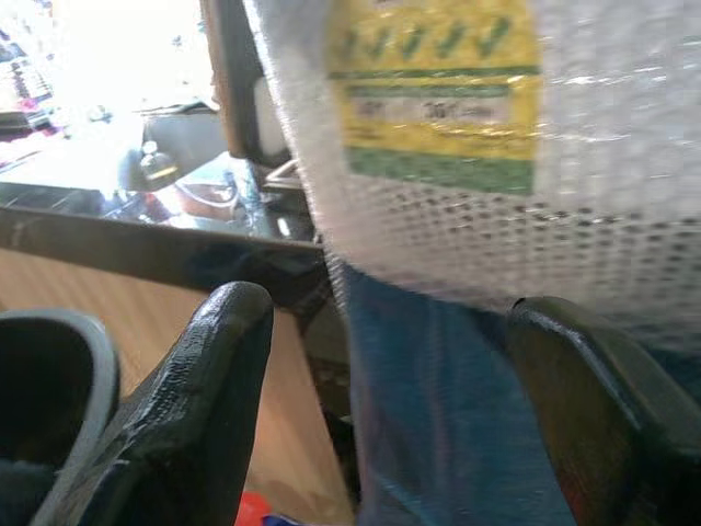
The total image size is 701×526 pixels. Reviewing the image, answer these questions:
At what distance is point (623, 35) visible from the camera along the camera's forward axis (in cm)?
12.4

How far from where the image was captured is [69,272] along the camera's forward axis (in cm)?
81.2

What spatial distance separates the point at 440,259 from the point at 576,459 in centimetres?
14.7

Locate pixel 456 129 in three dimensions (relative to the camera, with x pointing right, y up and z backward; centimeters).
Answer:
(4.1, 4.9, -16.9)

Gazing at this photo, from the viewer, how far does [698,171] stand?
135mm

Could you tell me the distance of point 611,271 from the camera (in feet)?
0.563

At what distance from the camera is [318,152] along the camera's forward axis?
0.224 meters

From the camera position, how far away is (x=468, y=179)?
0.589 ft

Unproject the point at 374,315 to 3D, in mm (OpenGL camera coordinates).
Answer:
(17, -37, -301)

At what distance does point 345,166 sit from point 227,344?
0.158 metres

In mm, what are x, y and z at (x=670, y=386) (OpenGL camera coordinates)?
(47, -19, -64)

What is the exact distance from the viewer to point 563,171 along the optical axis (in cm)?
15.7

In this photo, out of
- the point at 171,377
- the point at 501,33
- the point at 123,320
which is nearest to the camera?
the point at 171,377

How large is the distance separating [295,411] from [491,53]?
2.138 ft

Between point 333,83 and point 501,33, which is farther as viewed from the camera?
point 333,83

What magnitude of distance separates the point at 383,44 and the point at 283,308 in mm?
413

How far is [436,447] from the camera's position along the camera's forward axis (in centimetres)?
31.4

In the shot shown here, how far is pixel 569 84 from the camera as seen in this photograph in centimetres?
13.8

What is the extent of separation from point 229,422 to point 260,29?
19.1 cm

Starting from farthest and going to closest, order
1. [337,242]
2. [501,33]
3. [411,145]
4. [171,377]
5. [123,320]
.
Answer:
[123,320] → [337,242] → [411,145] → [501,33] → [171,377]

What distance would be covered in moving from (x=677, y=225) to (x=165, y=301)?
27.01 inches

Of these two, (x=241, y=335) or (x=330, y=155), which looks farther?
(x=330, y=155)

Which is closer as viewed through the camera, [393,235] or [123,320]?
[393,235]
